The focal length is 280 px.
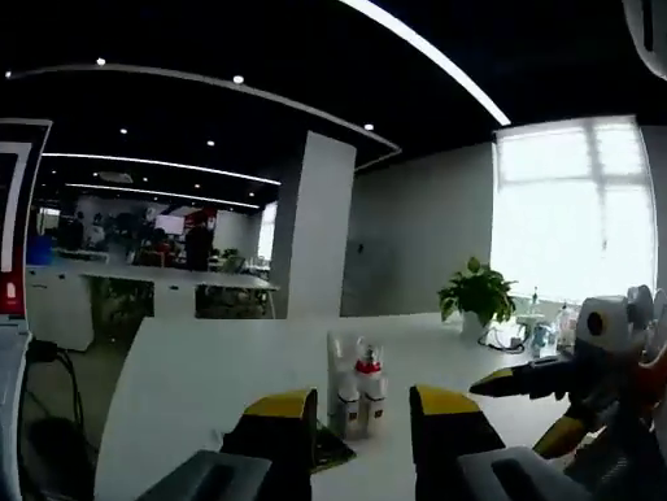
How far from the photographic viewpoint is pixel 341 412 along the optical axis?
0.388 metres

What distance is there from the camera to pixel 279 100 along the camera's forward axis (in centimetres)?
251.8

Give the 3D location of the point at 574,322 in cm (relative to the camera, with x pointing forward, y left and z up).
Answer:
(96.2, -122.0, -35.9)

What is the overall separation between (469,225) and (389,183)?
55.14 inches

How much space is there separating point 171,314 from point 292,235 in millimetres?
1517

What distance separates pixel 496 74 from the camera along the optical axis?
1.860m

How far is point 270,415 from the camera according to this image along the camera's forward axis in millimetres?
80

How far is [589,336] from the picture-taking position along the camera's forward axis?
165 mm

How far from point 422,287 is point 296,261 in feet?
4.812

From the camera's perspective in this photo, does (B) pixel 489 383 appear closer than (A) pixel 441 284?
Yes

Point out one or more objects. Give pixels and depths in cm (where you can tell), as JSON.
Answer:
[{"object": "white pillar", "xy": [317, 227], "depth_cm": 308.7}, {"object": "dark ceiling", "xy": [192, 13]}, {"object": "potted plant", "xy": [479, 292], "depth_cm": 108.9}, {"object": "skincare bottles", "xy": [375, 390], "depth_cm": 40.1}, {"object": "bright window", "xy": [575, 208]}]

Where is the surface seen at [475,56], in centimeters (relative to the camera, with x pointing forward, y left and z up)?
(173.0, -119.1, 174.8)

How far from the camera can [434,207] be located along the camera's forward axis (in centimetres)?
307.0

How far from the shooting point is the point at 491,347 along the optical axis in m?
0.933

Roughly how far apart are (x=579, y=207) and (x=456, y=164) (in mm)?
1529

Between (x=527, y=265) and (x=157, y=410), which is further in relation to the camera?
(x=527, y=265)

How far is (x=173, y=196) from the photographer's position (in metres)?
5.109

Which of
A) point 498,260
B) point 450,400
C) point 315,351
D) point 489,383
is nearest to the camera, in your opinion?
point 450,400
